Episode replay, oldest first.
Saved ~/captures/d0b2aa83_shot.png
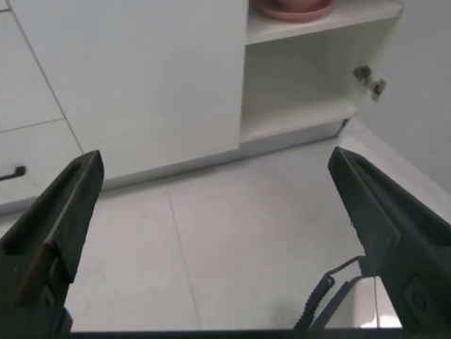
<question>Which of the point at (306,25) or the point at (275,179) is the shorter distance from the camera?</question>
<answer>the point at (306,25)</answer>
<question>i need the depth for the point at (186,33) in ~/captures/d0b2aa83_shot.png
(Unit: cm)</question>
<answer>approximately 56.9 centimeters</answer>
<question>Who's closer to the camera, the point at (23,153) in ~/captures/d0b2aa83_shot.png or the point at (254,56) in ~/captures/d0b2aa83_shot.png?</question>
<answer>the point at (23,153) in ~/captures/d0b2aa83_shot.png</answer>
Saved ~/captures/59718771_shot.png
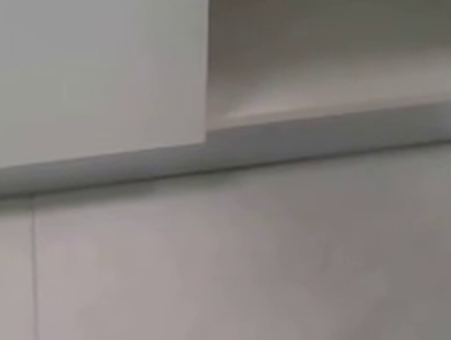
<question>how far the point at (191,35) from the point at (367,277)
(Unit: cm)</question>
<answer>approximately 35.6 centimeters</answer>
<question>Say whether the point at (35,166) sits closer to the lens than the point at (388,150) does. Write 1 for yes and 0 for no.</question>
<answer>1</answer>
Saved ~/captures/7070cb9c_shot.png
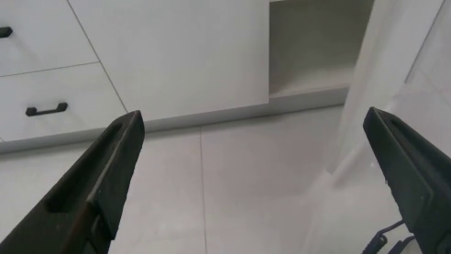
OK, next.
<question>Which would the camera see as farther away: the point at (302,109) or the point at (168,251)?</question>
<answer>the point at (302,109)</answer>
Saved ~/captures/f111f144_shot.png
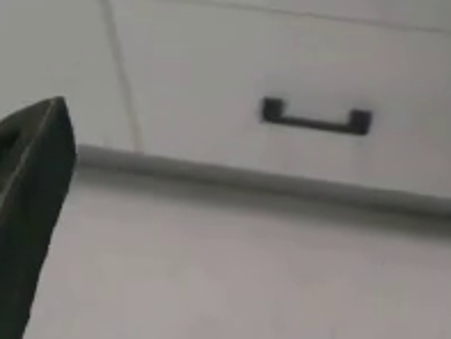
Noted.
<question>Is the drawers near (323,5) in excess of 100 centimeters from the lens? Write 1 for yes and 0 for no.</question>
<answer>0</answer>
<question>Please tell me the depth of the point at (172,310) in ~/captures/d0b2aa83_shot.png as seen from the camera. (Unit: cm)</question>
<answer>approximately 68.5 centimeters</answer>
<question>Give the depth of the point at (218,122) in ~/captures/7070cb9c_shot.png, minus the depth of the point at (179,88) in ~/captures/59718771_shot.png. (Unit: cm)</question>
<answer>16.6 centimeters</answer>
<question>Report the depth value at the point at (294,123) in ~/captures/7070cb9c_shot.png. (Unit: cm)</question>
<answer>approximately 93.7 centimeters</answer>
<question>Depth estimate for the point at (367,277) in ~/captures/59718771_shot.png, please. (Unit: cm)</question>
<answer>approximately 88.9 centimeters</answer>
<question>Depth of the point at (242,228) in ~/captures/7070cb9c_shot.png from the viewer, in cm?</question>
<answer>approximately 74.2 centimeters</answer>
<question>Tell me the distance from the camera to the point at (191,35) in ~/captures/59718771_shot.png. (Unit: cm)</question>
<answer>approximately 74.8 centimeters</answer>
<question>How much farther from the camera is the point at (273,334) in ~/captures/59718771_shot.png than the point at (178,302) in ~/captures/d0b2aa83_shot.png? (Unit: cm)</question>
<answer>13.0 centimeters</answer>
